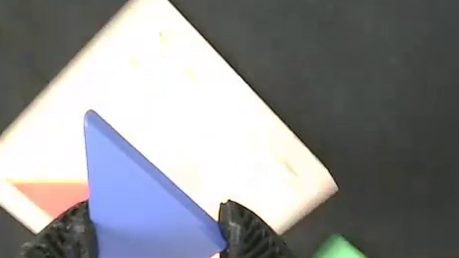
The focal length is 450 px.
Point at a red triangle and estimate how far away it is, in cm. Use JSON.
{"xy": [53, 196], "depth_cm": 21.3}
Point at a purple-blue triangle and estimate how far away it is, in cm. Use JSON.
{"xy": [134, 240], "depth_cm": 12.0}
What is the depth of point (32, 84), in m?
0.199
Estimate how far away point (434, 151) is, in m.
0.218
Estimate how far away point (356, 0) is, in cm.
19.3
